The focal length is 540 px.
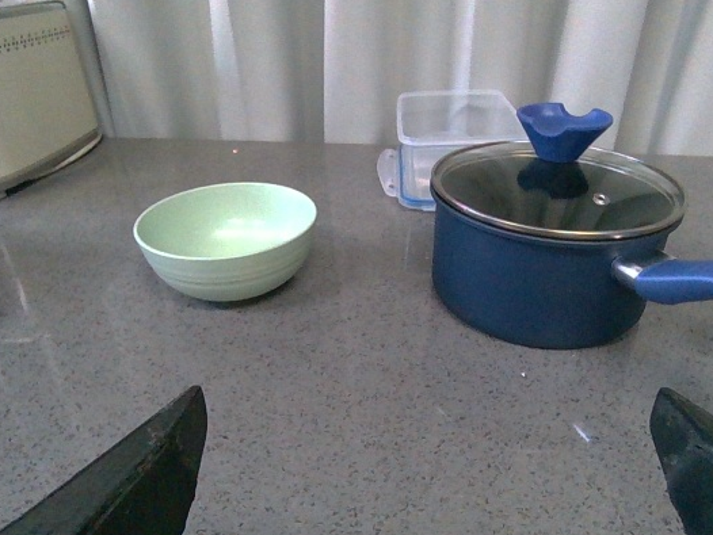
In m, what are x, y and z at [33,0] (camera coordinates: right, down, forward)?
(-0.389, -0.322, 0.666)

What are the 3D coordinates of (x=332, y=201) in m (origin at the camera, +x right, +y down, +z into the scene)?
(-0.025, -0.071, 0.584)

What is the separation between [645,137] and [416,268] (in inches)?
18.87

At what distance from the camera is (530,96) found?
0.720 m

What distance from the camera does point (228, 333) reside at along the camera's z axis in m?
0.381

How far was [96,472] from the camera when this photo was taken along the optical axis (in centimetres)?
7.5

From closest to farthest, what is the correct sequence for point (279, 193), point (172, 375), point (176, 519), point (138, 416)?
point (176, 519), point (138, 416), point (172, 375), point (279, 193)

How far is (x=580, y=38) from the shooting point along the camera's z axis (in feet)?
2.143

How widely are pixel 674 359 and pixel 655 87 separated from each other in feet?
1.615

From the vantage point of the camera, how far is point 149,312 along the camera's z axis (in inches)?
15.99

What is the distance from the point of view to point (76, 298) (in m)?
0.426

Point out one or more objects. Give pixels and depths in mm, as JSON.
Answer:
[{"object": "green bowl", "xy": [227, 236], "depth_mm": 477}, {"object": "dark navy pot", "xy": [551, 267], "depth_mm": 322}]

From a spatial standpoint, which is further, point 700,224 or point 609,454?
point 700,224

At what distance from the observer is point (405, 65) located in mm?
720

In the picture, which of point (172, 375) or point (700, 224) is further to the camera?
point (700, 224)

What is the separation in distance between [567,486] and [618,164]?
245 millimetres

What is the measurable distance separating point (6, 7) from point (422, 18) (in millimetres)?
475

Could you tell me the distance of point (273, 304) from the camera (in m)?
0.412
